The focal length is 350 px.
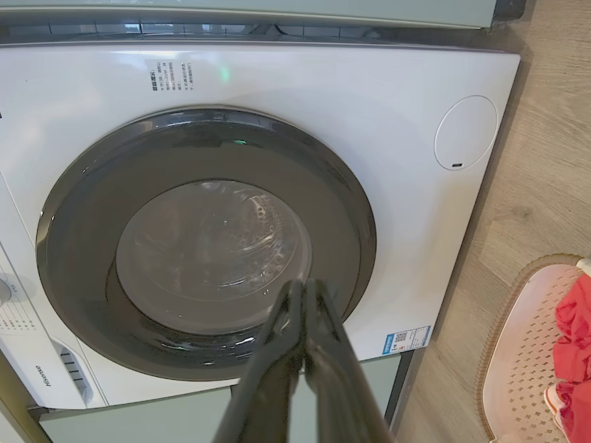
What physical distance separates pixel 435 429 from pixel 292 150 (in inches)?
31.64

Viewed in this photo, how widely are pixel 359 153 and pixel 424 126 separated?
0.350ft

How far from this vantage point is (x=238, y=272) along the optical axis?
595mm

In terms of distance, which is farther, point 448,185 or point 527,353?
point 448,185

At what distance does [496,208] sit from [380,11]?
38.1 centimetres

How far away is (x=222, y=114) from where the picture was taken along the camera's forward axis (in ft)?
1.37

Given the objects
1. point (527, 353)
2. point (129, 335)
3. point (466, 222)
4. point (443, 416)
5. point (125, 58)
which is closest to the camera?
point (125, 58)

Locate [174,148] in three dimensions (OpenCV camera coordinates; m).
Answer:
(-0.148, -0.088, 0.431)

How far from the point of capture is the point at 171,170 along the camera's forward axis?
45.2 centimetres

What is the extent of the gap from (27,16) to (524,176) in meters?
0.69

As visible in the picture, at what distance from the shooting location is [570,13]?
45.8 centimetres

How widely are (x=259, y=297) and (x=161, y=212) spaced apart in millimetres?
231

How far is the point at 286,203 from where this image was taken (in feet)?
1.69

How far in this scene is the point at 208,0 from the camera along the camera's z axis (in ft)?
1.32

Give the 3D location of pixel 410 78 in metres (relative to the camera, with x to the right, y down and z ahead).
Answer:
(0.158, -0.197, 0.485)

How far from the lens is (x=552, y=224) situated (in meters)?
0.51

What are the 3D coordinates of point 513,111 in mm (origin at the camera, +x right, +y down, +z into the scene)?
(351, -178, 560)

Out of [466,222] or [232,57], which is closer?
[232,57]

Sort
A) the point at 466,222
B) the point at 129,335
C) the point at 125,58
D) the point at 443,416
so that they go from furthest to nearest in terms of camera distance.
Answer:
the point at 443,416 → the point at 466,222 → the point at 129,335 → the point at 125,58

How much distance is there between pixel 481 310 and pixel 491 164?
274mm

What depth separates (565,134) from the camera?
477 millimetres

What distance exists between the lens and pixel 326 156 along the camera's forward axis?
0.47 meters

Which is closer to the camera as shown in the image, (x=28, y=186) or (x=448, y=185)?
(x=28, y=186)
